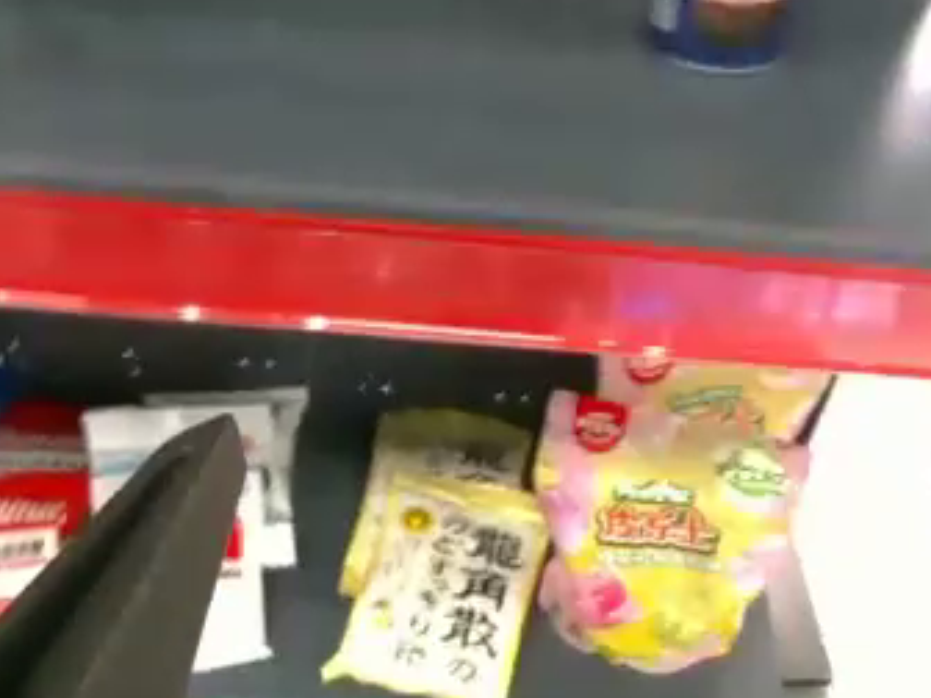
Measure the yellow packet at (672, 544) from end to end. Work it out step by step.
Actual size ≈ 15.3 cm
Endpoints: (546, 516), (771, 567)
Size in the image = √((771 − 546)² + (567 − 516)²) = 231 px
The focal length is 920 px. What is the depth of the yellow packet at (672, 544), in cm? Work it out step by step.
Depth = focal length × actual size ÷ size in the image = 920 × 15.3 ÷ 231 = 60.9 cm
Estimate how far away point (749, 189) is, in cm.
34.5
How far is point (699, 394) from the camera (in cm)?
64.0
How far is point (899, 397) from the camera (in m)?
1.574
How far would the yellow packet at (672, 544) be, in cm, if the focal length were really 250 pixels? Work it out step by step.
Depth = focal length × actual size ÷ size in the image = 250 × 15.3 ÷ 231 = 16.6 cm
